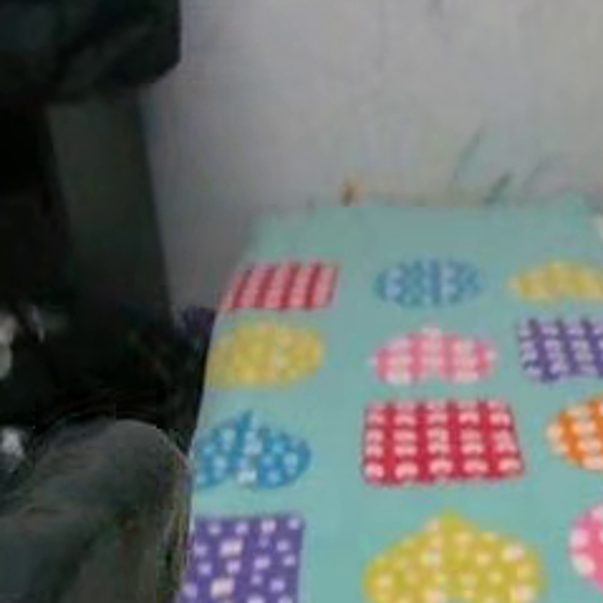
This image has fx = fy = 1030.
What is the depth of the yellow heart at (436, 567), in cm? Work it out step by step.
Real size ≈ 12.2 cm
Opposite edges: (365, 573), (539, 560)
Size in pixels = √((539 - 365)² + (573 - 560)²) = 174 px
Distance from the camera = focal length × real size / size in pixels = 1030 × 12.2 / 174 = 72.2 cm
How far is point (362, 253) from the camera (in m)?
1.225
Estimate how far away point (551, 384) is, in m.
0.950
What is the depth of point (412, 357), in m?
0.993
